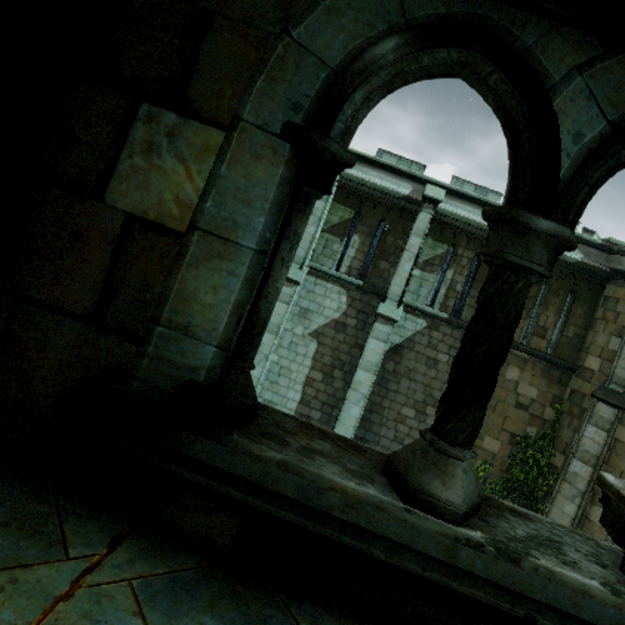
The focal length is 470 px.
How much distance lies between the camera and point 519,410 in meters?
16.8

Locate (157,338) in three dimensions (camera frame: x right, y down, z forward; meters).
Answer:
(-0.57, 0.08, 1.87)

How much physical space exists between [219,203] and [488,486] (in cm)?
1764

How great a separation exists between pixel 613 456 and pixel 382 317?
28.0 feet

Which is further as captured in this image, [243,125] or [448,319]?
[448,319]

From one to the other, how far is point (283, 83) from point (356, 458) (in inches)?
59.5

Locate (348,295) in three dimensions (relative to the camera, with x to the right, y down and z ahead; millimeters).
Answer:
(1375, -701, 17414)

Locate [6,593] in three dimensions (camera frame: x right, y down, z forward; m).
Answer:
(-0.80, 0.73, 1.48)

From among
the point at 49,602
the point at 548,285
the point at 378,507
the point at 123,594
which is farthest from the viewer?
the point at 548,285

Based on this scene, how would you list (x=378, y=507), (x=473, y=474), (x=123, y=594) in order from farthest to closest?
(x=473, y=474)
(x=378, y=507)
(x=123, y=594)

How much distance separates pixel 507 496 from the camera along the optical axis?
54.9 feet

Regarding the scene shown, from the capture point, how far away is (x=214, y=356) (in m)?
1.84

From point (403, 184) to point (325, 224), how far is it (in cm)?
327

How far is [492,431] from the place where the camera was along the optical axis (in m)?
16.9

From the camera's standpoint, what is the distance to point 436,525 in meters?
1.72

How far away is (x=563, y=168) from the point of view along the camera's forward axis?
1588 mm

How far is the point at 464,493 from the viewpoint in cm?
176

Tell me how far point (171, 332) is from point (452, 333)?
16.2 m

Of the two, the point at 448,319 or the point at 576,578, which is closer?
the point at 576,578

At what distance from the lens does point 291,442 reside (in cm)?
195

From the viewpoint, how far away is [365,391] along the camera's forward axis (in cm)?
1684

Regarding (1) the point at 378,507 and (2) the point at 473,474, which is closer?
(1) the point at 378,507

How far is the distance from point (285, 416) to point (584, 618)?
1.29 metres
